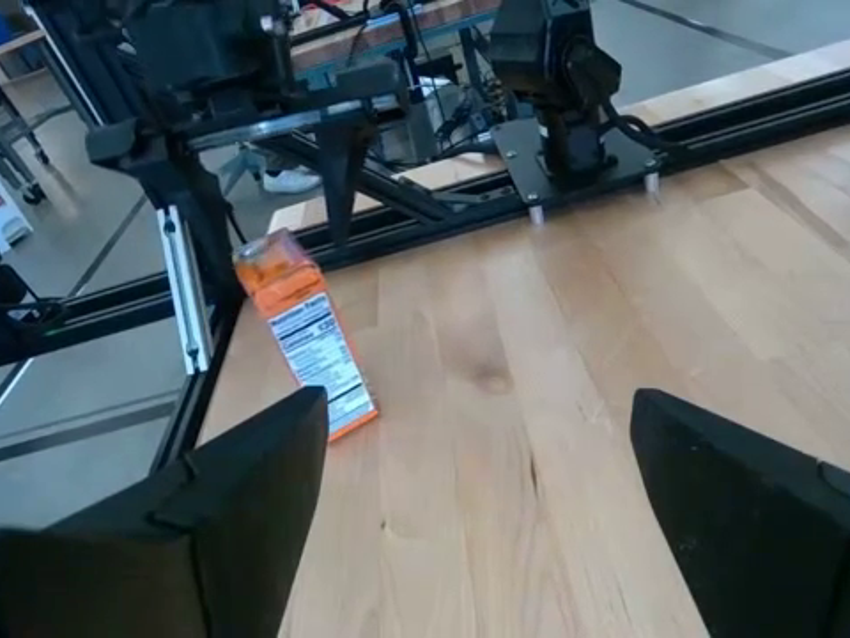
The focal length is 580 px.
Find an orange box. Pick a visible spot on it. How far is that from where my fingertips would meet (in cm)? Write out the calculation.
Where the fingertips would meet: pixel (486, 413), depth ≈ 10.9 cm
Orange box: pixel (278, 273), depth ≈ 32.0 cm
Forward = object depth - fingertip depth = 32.0 - 10.9 = 21.1 cm
Right of the fingertips ≈ -9.5 cm
Down from the fingertips ≈ -4.1 cm
Straight-line distance = √(forward² + right² + down²) = √(21.1² + (-9.5)² + (-4.1)²) = 23.5 cm
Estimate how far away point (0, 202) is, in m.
3.55
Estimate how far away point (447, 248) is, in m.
0.54
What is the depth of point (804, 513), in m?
0.06
